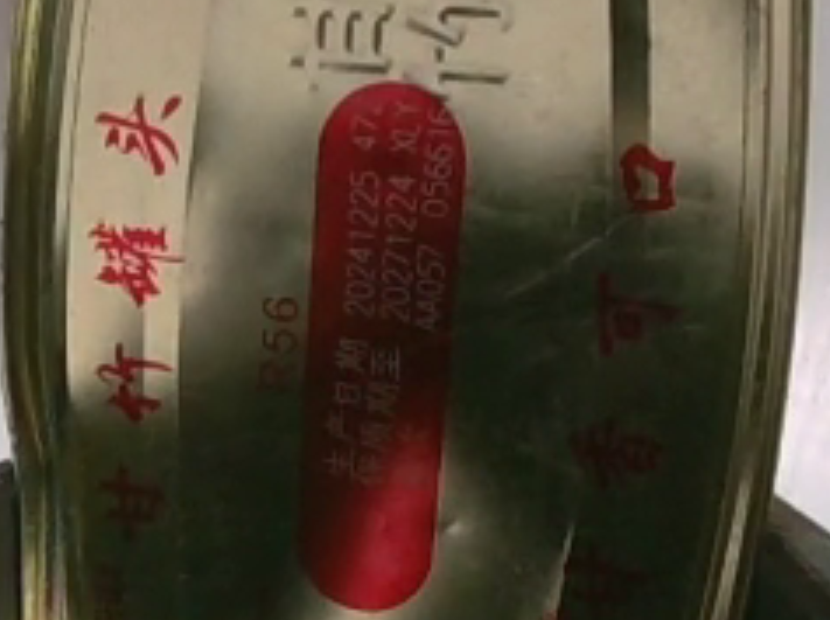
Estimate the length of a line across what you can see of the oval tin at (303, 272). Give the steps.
Physical size ≈ 7.1 cm
Endpoints: (4, 257), (794, 297)
Apparent size = √((794 - 4)² + (297 - 257)²) = 791 px
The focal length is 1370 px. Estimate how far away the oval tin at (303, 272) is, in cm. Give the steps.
Depth = focal length · physical size / apparent size = 1370 · 7.1 / 791 = 12.3 cm
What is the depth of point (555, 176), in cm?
11.4
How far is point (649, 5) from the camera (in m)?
0.11
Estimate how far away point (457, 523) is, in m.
0.12
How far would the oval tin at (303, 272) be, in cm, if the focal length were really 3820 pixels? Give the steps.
Depth = focal length · physical size / apparent size = 3820 · 7.1 / 791 = 34.3 cm
